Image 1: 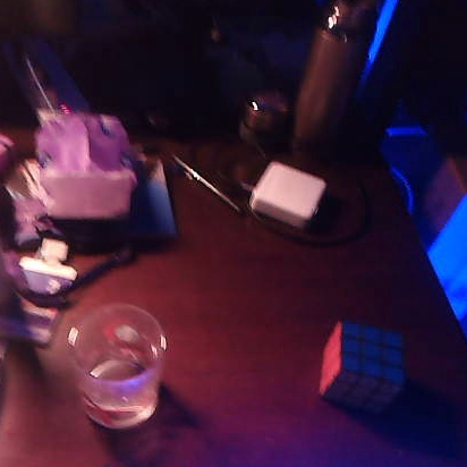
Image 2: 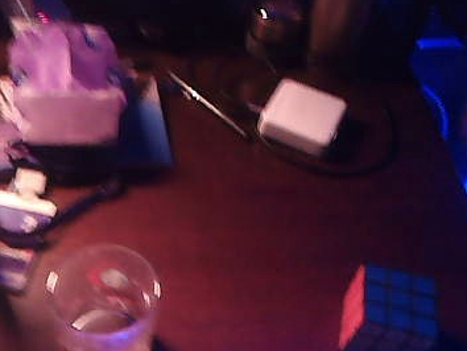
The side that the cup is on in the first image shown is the left.
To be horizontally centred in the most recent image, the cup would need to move right.
